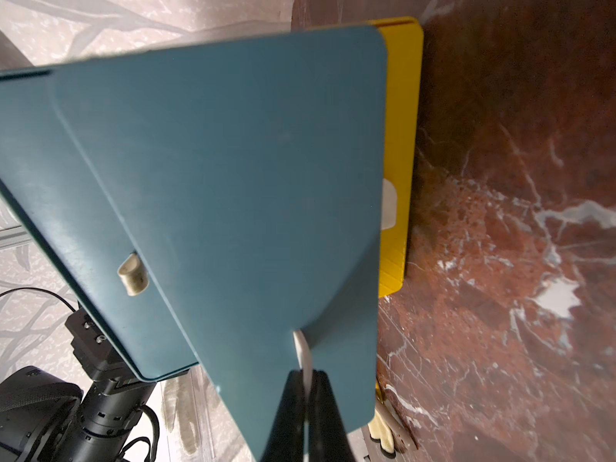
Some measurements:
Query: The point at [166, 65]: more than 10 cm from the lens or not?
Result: No
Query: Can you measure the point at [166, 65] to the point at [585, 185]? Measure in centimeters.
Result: 14.0
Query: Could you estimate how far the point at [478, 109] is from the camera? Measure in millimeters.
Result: 130
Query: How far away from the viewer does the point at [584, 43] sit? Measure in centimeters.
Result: 8.8
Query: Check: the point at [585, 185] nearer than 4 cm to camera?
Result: No
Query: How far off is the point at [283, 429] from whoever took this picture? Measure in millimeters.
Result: 66
